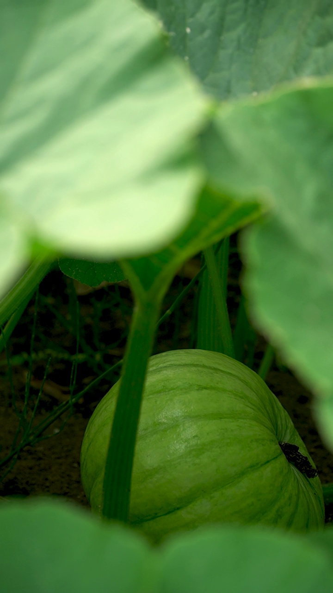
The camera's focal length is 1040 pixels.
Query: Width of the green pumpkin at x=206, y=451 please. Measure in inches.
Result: 9.2 in
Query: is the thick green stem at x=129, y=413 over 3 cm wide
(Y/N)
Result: N
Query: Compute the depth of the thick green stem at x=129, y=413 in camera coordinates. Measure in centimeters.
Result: 79.4 cm
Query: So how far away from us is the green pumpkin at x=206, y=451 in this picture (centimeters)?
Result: 99.9 cm
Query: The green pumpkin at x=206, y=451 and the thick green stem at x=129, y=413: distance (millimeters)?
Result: 224 mm
